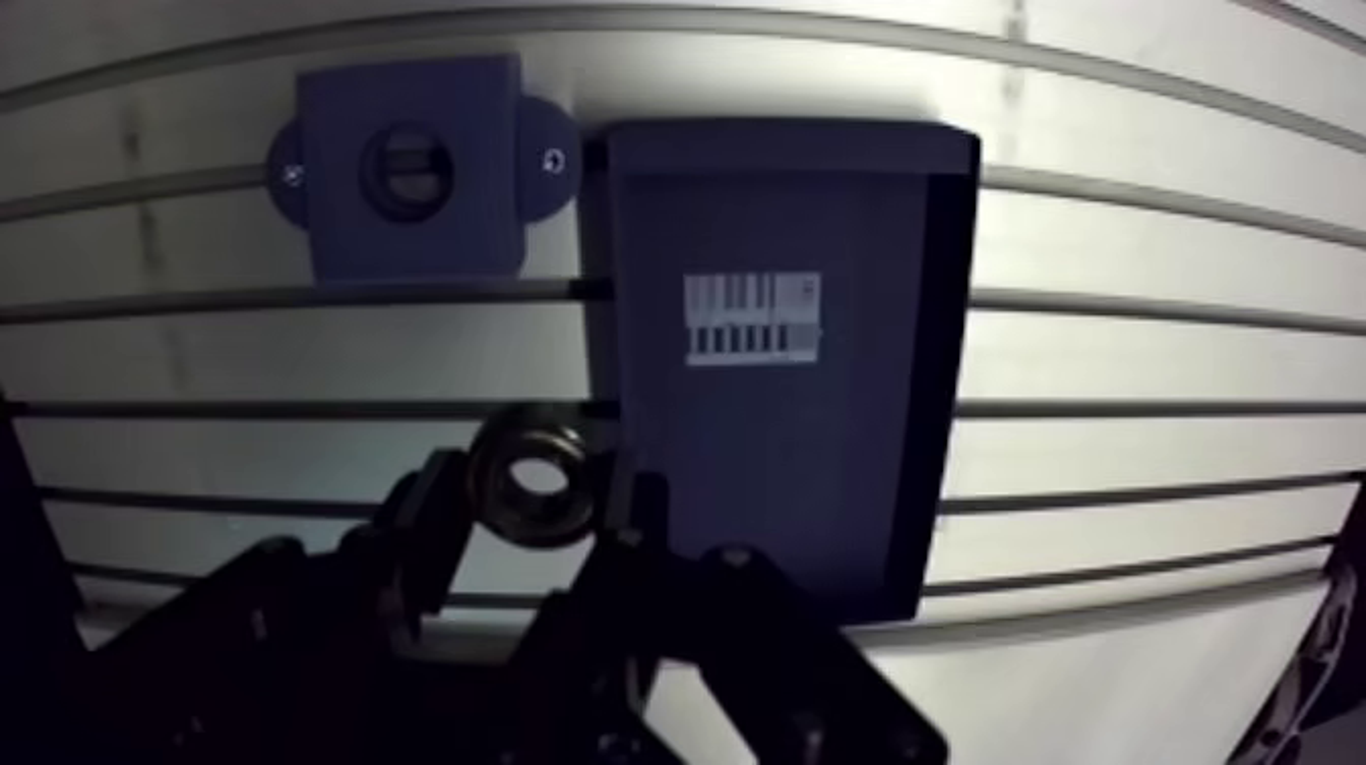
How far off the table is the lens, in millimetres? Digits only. 277
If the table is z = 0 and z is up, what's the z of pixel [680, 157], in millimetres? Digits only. 32
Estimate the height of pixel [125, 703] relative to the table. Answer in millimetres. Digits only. 215
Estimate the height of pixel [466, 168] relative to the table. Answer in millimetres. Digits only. 26
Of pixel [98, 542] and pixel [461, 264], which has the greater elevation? pixel [461, 264]
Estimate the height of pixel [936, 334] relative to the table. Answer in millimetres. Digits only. 17
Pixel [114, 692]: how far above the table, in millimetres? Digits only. 215
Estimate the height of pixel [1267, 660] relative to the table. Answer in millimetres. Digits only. 16
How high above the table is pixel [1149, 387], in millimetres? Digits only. 0
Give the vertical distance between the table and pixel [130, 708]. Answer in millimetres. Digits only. 216
